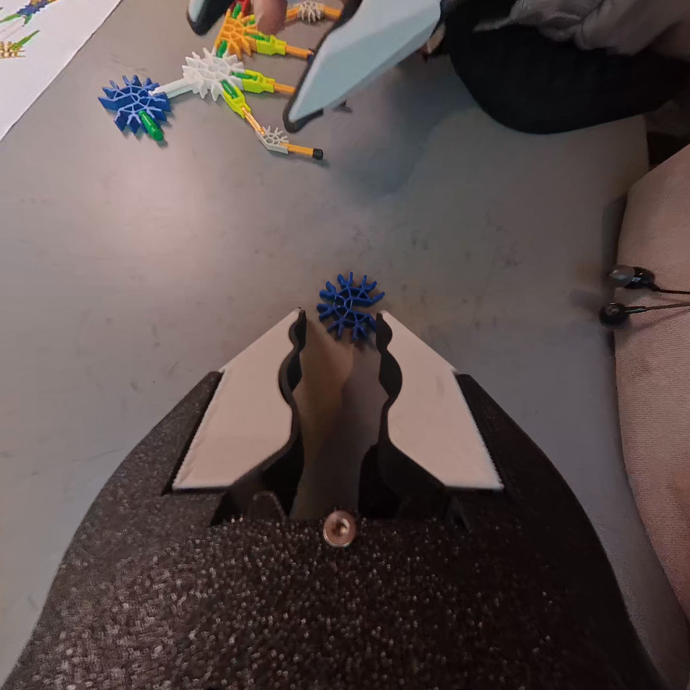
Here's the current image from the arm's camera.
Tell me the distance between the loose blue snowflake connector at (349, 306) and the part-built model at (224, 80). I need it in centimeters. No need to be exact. approximately 17 cm
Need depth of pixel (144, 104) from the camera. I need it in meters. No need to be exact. approximately 0.18 m
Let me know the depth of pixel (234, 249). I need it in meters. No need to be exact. approximately 0.16 m
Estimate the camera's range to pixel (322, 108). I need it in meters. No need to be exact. approximately 0.11 m
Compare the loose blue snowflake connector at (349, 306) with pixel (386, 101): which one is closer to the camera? the loose blue snowflake connector at (349, 306)
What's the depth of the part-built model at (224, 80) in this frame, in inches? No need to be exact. approximately 7 in
